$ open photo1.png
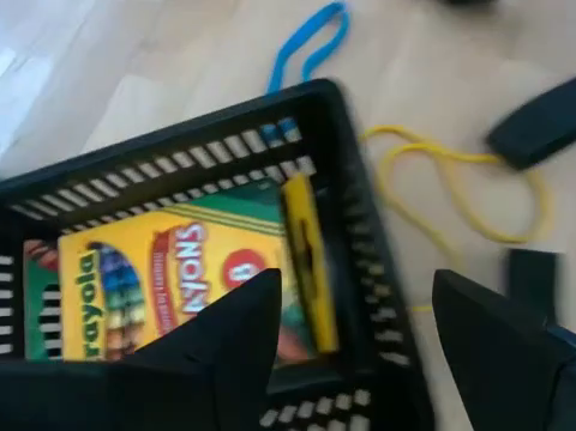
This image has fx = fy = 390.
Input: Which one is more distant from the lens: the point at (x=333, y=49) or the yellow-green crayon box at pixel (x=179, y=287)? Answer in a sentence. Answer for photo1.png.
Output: Of the point at (x=333, y=49) and the yellow-green crayon box at pixel (x=179, y=287), the camera is farther from the point at (x=333, y=49).
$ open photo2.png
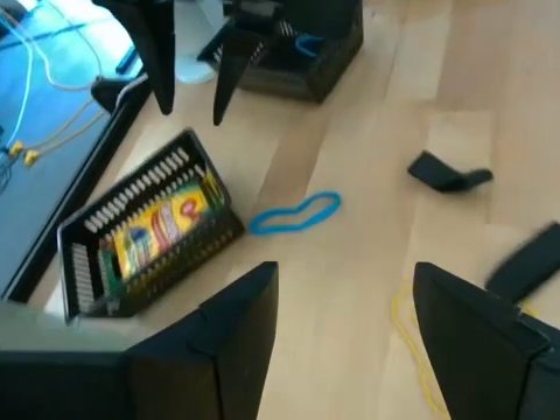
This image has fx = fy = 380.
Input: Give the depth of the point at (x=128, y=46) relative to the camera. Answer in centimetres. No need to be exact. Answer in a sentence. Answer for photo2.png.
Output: In camera coordinates, the point at (x=128, y=46) has a depth of 274 centimetres.
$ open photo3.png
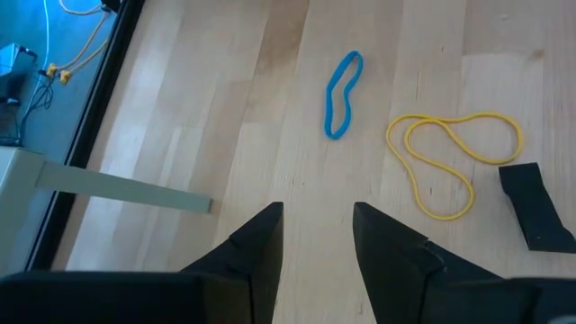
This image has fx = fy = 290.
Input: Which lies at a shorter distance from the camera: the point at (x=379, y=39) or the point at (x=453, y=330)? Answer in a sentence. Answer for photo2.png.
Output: Of the point at (x=379, y=39) and the point at (x=453, y=330), nearest the camera position is the point at (x=453, y=330).
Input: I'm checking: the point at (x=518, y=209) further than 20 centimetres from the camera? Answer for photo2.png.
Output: yes
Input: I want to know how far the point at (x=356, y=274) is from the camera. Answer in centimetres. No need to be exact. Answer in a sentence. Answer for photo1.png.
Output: Measured from the camera, the point at (x=356, y=274) is 15 centimetres away.
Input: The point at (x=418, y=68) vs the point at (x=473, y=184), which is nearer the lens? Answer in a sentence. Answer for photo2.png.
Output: When the point at (x=418, y=68) and the point at (x=473, y=184) are compared by distance to the camera, the closer is the point at (x=473, y=184).
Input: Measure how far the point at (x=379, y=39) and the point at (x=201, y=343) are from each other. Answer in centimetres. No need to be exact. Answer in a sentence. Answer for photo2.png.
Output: From the point at (x=379, y=39) to the point at (x=201, y=343) it is 39 centimetres.
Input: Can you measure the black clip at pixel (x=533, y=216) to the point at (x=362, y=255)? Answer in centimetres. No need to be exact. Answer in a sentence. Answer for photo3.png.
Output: Going straight from the black clip at pixel (x=533, y=216) to the point at (x=362, y=255) covers 13 centimetres.
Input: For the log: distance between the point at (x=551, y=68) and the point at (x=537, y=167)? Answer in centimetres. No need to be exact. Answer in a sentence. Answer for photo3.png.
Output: Taking depth into account, the point at (x=551, y=68) and the point at (x=537, y=167) are 7 centimetres apart.
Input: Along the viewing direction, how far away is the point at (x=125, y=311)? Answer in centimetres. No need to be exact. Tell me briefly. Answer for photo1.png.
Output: The point at (x=125, y=311) sits 16 centimetres from the camera.
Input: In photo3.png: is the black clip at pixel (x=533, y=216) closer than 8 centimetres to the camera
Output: no
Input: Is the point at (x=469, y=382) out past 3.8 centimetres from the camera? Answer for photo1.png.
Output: yes
